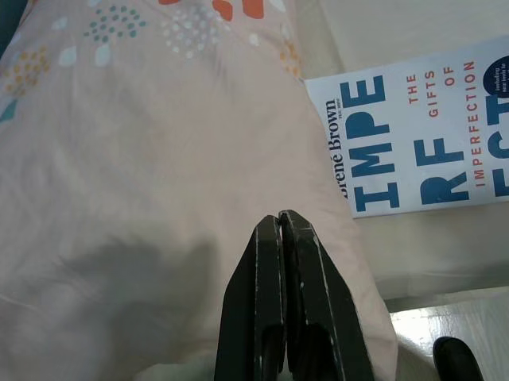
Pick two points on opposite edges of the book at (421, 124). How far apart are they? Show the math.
True size ≈ 14.6 cm
Endpoints: (407, 61), (440, 208)
Size in the image = √((440 − 407)² + (208 − 61)²) = 151 px
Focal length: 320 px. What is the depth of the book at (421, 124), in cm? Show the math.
Distance = focal length × true size ÷ size in the image = 320 × 14.6 ÷ 151 = 30.9 cm
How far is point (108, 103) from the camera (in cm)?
27.2
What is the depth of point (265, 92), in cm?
28.4
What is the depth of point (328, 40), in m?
0.408
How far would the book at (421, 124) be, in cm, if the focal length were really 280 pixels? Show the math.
Distance = focal length × true size ÷ size in the image = 280 × 14.6 ÷ 151 = 27.1 cm
